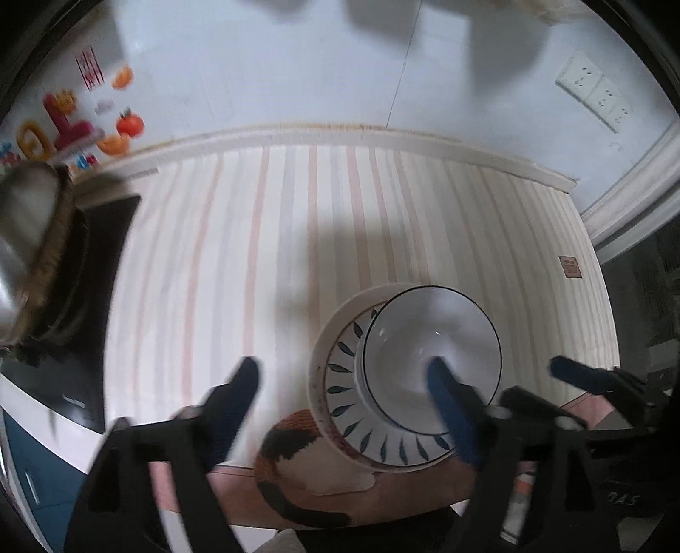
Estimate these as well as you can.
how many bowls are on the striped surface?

one

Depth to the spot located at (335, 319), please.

25.9 centimeters

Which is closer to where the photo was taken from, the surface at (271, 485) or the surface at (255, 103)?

the surface at (271, 485)

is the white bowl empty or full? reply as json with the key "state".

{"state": "empty"}

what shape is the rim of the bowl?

round

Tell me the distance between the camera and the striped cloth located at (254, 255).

32.1 centimeters

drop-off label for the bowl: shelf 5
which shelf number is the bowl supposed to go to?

the bowl should go to shelf 5.

